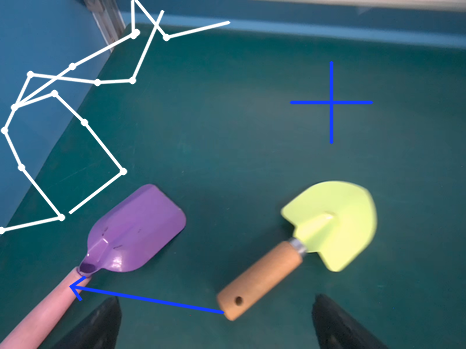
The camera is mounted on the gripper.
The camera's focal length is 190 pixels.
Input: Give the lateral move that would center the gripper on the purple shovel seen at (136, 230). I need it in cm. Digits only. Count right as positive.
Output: -7.7
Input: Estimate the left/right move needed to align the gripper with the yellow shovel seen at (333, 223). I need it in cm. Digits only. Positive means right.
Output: 12.0
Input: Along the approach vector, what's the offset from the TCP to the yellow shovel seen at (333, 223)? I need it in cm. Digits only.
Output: 9.9
